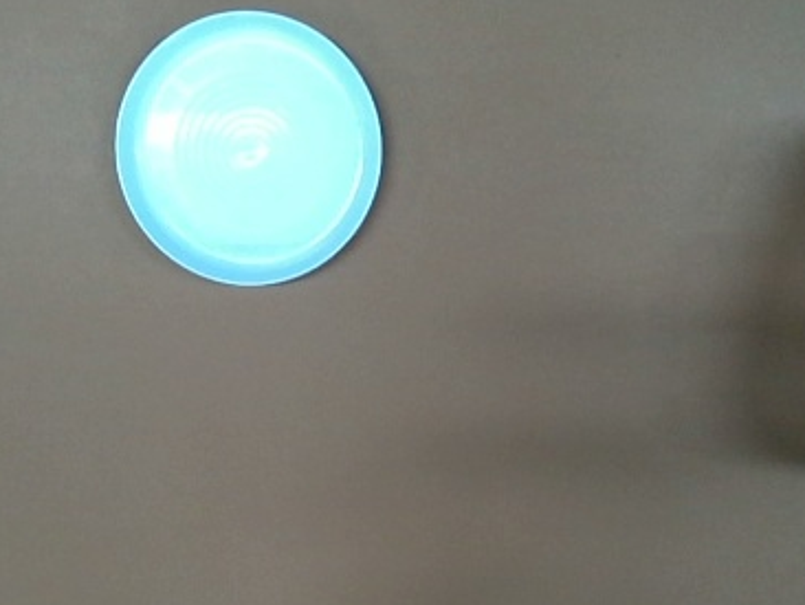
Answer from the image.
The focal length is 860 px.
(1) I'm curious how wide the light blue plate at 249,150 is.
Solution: I'd say 0.185 m.
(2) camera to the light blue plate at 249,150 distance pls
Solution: The light blue plate at 249,150 sits about 0.600 m away.
